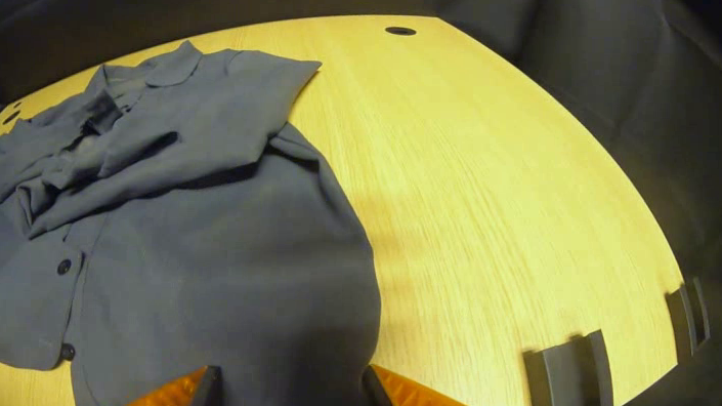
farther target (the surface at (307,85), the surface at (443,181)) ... The surface at (307,85)
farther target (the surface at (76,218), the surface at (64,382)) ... The surface at (76,218)
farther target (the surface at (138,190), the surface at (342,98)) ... The surface at (342,98)
